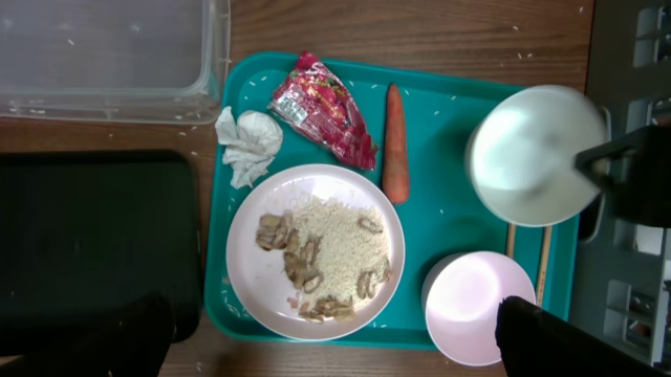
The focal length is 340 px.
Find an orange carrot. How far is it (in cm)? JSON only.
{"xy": [394, 173], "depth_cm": 35.6}
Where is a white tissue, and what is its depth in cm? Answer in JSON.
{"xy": [253, 139], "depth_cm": 33.3}
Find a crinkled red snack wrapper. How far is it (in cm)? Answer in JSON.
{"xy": [312, 104], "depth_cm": 35.3}
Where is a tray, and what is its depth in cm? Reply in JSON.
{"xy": [448, 103], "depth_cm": 38.7}
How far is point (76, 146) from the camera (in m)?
0.349
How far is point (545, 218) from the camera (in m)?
0.323
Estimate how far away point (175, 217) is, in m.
0.355
